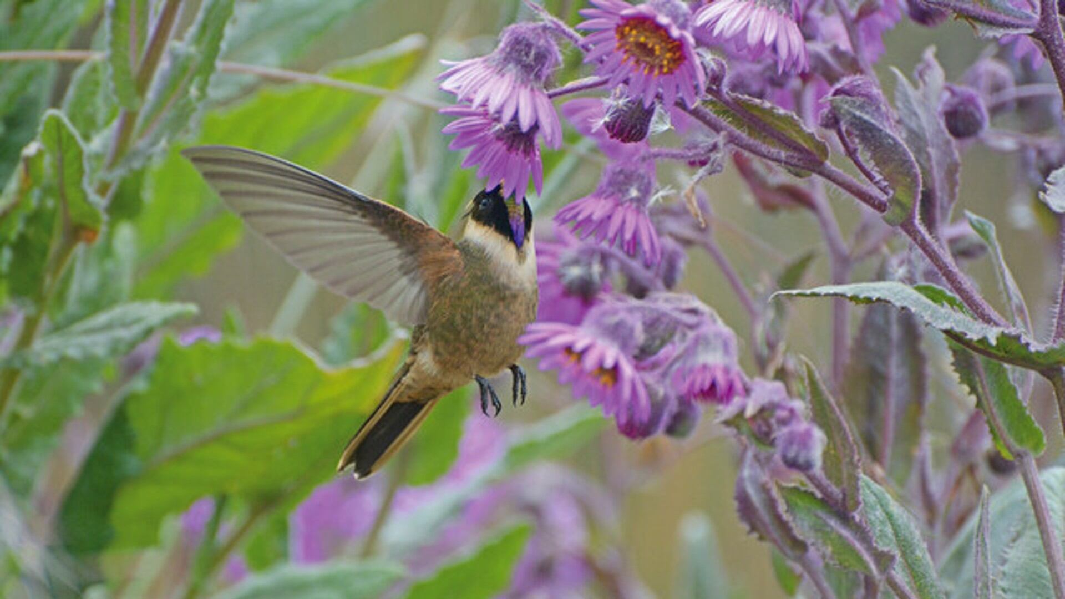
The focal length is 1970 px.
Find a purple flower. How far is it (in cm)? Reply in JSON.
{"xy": [596, 359], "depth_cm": 45.3}
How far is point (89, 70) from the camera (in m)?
0.522
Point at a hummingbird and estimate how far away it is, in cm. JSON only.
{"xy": [396, 280], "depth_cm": 49.1}
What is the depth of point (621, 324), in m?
0.464
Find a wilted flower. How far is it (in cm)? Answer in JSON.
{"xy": [512, 81], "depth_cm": 41.3}
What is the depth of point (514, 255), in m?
0.484
